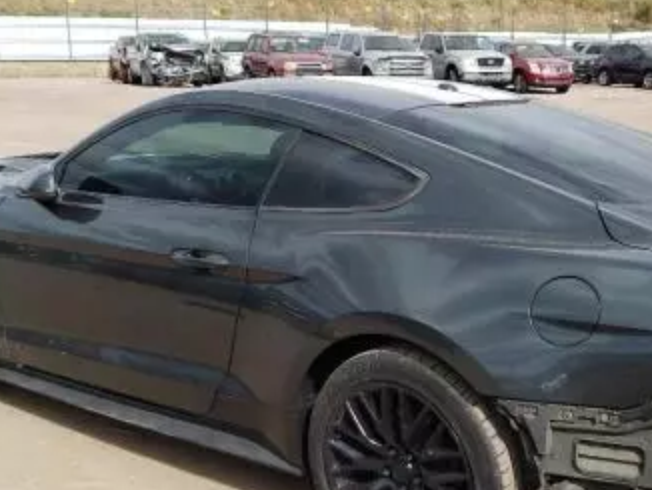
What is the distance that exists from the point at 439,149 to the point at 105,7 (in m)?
63.6

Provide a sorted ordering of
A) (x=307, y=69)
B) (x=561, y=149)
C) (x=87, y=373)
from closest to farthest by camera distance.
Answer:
(x=561, y=149)
(x=87, y=373)
(x=307, y=69)

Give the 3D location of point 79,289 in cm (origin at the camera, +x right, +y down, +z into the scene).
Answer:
(-97, 18, 444)

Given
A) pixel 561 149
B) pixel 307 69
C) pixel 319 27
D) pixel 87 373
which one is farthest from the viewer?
pixel 319 27

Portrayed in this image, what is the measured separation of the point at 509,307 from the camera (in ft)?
10.3

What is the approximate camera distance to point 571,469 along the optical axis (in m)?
3.05

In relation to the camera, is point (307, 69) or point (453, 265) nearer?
point (453, 265)

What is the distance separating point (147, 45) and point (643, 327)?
3214cm

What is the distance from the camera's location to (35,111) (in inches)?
920

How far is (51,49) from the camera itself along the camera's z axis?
47768 millimetres

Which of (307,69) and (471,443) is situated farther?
(307,69)

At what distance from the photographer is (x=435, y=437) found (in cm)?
332

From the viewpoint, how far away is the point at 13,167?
5.58m

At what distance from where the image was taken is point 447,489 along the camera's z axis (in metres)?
3.31

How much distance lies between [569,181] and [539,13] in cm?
7222

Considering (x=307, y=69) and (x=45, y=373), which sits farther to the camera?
(x=307, y=69)

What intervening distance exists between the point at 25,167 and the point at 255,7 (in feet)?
211

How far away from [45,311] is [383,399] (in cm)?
180

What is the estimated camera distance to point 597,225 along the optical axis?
3.17 m

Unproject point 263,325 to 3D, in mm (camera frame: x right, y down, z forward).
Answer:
(-212, 271, 3746)

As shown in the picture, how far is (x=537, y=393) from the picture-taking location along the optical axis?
3.06m

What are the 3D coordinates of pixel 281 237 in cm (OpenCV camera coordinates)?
(-15, -3, 375)

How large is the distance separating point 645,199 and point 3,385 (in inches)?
134
